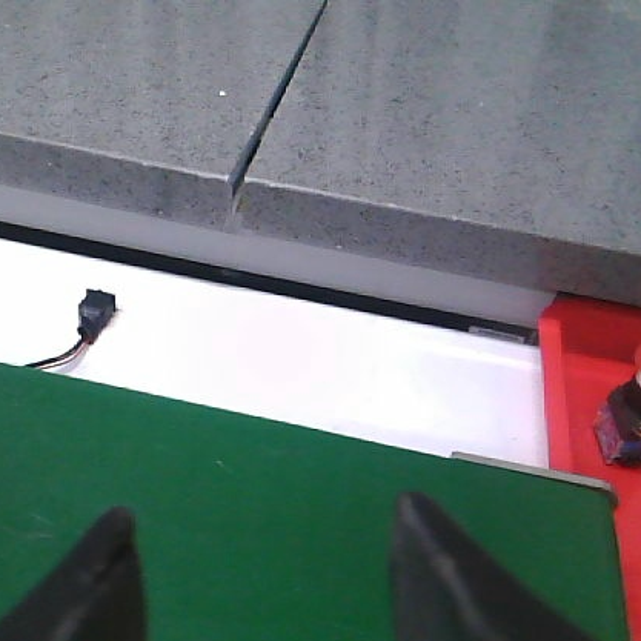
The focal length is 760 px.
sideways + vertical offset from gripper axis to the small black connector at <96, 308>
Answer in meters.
0.115 m to the left / 0.082 m down
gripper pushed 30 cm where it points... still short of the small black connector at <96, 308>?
Yes
